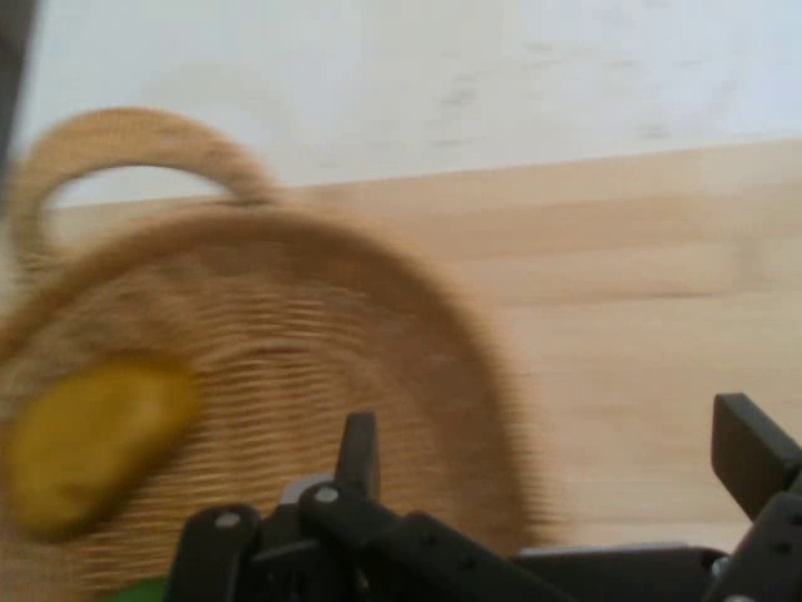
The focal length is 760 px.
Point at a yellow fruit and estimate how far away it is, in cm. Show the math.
Position in the image: (84, 442)
Edge pixels: (47, 392), (137, 482)
Size in pixels = √((137 − 47)² + (482 − 392)²) = 127 px
True size ≈ 5.3 cm
Distance from the camera = focal length × true size / size in pixels = 760 × 5.3 / 127 = 31.7 cm
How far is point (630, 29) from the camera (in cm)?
37.2
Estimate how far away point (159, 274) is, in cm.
32.9
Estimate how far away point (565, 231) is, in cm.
34.4
